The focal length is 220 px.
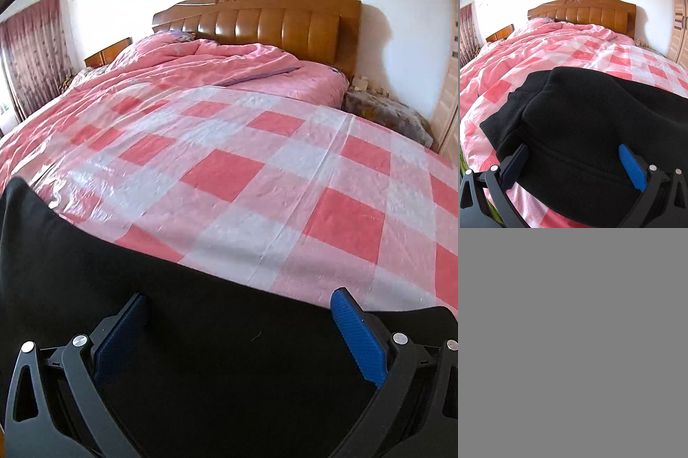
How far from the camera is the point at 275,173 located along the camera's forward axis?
0.597 feet

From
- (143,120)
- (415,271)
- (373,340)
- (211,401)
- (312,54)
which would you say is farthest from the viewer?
(312,54)

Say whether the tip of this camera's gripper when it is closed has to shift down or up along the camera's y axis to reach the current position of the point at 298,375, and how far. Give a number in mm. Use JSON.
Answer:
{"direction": "down", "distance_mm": 33}

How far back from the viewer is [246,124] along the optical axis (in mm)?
240

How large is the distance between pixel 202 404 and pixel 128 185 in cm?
19.3

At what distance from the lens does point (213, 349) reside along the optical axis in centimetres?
9.7

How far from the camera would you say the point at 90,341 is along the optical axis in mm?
63

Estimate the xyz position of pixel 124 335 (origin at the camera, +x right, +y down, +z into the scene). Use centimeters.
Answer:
(-4.7, 4.7, 8.1)

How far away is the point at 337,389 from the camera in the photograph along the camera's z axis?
7.6 cm

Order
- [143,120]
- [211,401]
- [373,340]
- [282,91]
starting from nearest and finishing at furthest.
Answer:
1. [373,340]
2. [211,401]
3. [143,120]
4. [282,91]

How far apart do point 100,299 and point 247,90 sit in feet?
1.195

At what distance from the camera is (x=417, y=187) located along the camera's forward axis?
158 mm

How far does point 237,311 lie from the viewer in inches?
4.22

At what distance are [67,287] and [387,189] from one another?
0.914ft

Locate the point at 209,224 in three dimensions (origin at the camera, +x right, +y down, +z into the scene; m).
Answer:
(-0.014, -0.003, 0.156)

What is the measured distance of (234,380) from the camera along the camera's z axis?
88mm

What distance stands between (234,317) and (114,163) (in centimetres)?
22.3

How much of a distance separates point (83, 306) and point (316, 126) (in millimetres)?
292

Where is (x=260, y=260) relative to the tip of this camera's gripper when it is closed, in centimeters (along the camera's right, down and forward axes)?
(1.2, -1.9, 0.6)

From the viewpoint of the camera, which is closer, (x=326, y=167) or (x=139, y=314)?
(x=139, y=314)

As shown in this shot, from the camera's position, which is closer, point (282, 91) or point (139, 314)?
point (139, 314)

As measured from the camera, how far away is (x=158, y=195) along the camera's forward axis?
181mm

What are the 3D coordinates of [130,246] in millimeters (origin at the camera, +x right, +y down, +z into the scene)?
(-75, 13, 153)

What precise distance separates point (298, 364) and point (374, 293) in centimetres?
6.6

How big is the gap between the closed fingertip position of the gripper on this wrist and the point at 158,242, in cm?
7.0

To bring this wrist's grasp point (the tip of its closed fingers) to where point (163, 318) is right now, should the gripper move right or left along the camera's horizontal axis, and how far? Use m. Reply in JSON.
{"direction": "left", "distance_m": 0.044}
